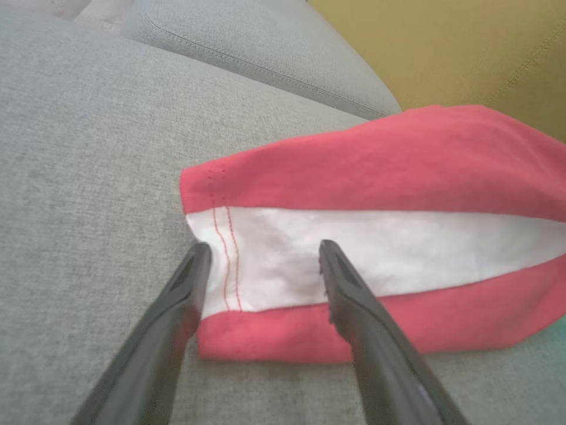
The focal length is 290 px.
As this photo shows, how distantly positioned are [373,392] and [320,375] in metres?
0.047

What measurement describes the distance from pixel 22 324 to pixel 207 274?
56 mm

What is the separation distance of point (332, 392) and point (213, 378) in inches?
1.77

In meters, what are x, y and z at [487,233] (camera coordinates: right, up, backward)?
(0.104, -0.011, -0.151)

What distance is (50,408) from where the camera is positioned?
68 mm

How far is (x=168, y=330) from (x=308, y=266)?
0.199 ft

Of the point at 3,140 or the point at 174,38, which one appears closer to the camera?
the point at 3,140

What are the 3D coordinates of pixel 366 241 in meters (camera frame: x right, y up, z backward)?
(0.035, -0.012, -0.124)

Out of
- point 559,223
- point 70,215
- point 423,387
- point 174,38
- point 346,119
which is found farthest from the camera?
point 174,38

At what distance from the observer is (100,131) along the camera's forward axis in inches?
5.50

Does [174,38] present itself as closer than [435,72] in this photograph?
Yes

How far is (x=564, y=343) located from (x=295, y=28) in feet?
2.037

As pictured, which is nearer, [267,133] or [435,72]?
[267,133]

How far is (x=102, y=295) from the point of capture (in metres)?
0.091

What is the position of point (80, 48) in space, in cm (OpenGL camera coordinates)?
(-14.4, 11.7, -19.6)

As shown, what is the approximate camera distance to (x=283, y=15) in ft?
2.024

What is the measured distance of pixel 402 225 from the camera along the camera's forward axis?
5.17 inches

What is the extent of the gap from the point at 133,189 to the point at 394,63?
812mm

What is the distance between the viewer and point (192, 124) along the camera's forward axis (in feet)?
0.581

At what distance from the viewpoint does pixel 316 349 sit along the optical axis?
0.342ft

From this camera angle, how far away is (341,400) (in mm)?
103

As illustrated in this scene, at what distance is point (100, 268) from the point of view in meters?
0.096

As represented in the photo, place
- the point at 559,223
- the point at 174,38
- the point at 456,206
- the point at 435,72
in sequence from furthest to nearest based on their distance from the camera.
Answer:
the point at 435,72, the point at 174,38, the point at 559,223, the point at 456,206
